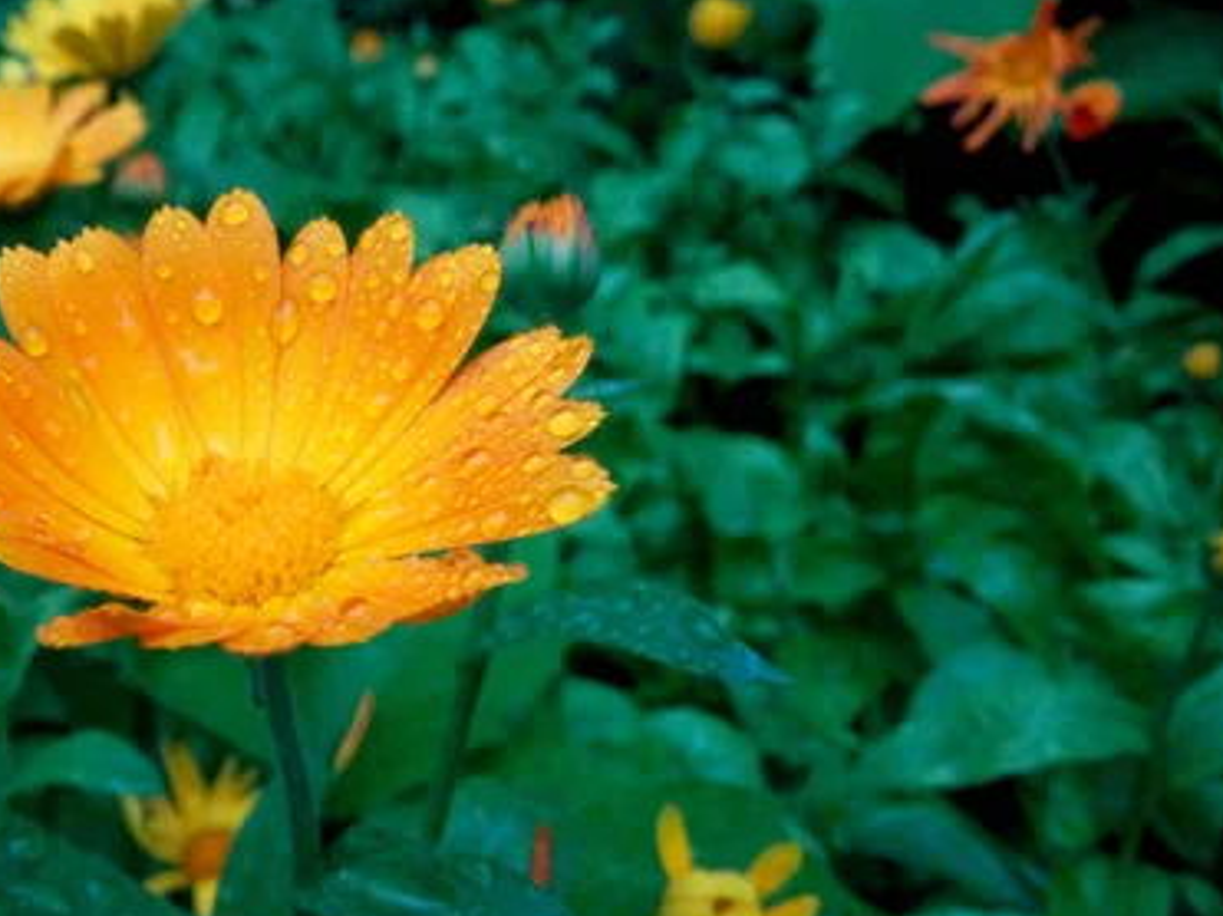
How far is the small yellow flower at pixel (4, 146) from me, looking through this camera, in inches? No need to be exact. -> ~13in
